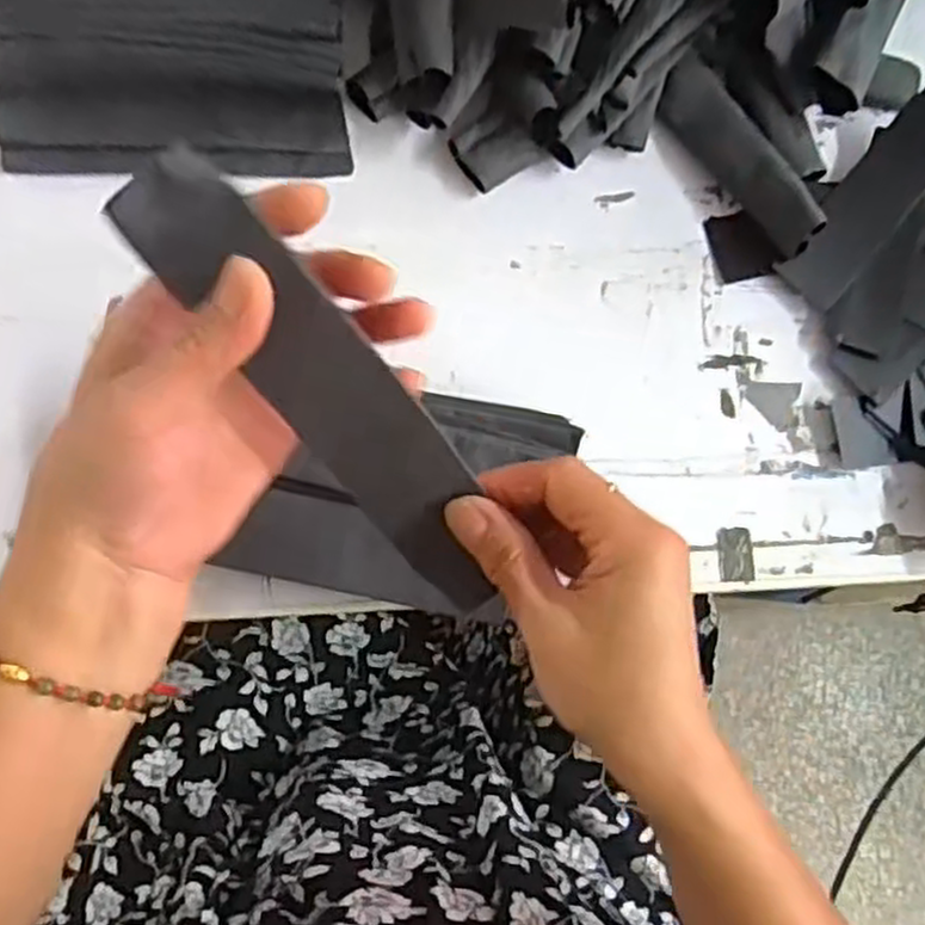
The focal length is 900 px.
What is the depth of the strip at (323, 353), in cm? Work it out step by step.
Opposite edges: (134, 173), (494, 589)
Real size ≈ 19.3 cm
Size in the image = √((494 − 134)² + (589 − 173)²) = 550 px
Depth = focal length × real size / size in the image = 900 × 19.3 / 550 = 31.6 cm
